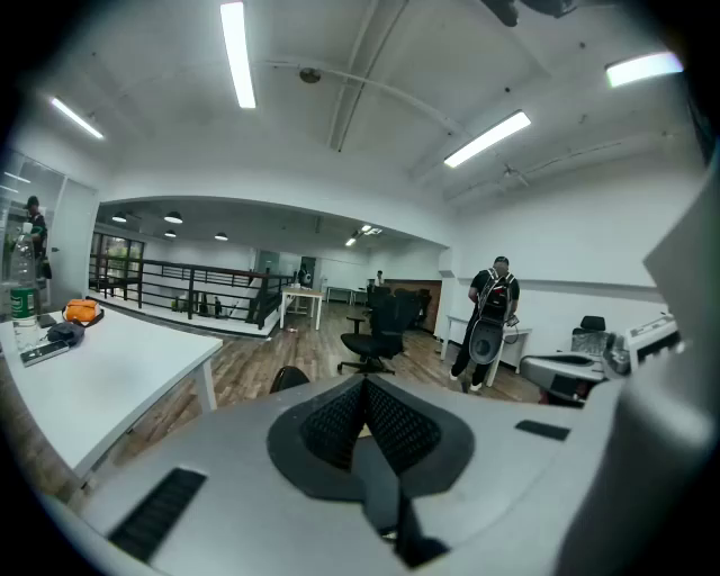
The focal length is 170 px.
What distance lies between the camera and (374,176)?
3.01 metres

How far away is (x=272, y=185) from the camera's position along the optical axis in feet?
8.28

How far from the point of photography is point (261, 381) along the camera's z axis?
1.42m

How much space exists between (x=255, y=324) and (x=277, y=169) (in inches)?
114.48

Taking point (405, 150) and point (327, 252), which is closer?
point (405, 150)

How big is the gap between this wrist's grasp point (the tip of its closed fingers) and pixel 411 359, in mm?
2795

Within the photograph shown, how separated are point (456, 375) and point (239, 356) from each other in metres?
2.79

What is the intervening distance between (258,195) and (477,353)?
3.99 meters

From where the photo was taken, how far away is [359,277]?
5980 mm

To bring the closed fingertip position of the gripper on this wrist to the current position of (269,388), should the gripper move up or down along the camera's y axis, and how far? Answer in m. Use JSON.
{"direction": "down", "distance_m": 0.873}

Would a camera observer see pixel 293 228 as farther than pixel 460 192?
Yes

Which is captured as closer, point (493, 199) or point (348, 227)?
point (493, 199)

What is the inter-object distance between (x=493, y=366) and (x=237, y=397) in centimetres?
282.3

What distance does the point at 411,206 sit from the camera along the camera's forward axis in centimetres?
328.3

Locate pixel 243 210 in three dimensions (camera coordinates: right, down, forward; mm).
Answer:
(-3720, -2496, 4455)

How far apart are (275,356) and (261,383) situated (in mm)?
660

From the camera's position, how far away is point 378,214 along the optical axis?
3.10m

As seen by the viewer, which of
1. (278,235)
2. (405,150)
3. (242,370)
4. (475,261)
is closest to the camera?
(242,370)

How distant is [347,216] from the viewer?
115.41 inches

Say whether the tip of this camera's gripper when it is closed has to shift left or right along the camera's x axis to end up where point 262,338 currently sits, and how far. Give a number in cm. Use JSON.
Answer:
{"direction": "left", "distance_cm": 164.2}

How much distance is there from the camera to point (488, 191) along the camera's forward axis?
2.75 meters

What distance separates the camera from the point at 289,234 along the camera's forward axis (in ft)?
16.37

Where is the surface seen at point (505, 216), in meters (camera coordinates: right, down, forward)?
(2.731, -1.393, 2.505)

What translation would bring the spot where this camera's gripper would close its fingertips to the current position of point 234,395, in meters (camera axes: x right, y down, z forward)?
(-1.100, 0.857, 1.010)

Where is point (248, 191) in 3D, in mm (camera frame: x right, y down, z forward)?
(-1989, -1723, 2414)

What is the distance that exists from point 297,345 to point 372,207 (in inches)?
110.42

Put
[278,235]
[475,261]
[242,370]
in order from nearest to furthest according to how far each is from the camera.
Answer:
[242,370]
[475,261]
[278,235]
